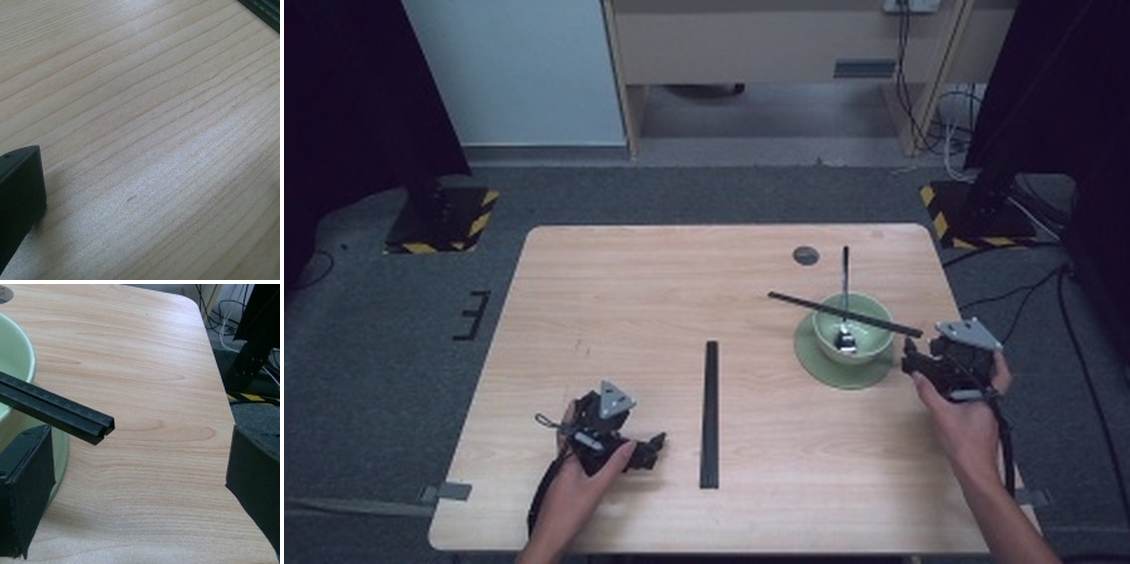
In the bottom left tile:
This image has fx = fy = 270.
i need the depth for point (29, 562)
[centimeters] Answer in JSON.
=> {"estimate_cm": 13.3}
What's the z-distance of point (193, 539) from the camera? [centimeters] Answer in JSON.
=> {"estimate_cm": 16.1}
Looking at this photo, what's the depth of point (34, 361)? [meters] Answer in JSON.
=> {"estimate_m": 0.126}
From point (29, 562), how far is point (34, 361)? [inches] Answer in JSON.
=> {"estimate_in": 4.0}
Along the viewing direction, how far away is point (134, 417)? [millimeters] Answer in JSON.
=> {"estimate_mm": 213}
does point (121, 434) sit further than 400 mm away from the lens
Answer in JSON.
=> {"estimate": false}
